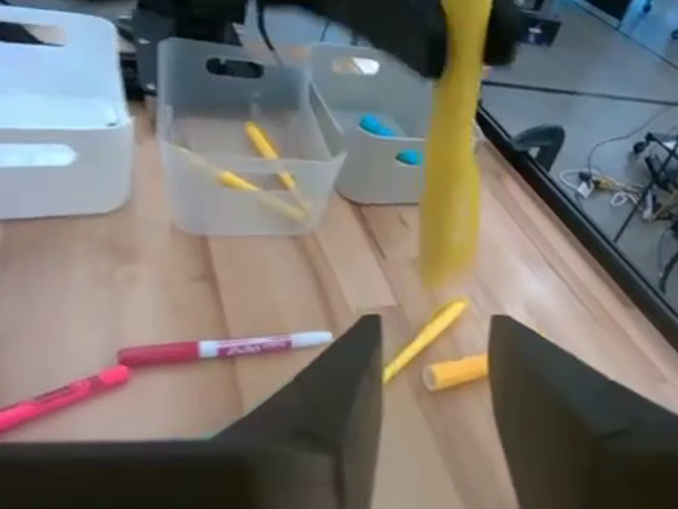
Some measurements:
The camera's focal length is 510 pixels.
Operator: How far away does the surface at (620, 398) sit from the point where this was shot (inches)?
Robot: I'd estimate 2.6 inches.
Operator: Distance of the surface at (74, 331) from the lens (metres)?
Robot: Looks like 0.337 metres.
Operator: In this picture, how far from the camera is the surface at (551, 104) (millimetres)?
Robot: Around 3147 millimetres.
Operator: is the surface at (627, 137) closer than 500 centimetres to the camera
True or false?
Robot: true
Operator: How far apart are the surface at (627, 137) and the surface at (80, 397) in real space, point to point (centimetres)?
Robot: Just about 345.1 centimetres.
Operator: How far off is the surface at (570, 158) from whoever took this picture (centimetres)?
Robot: Its depth is about 260.6 centimetres.
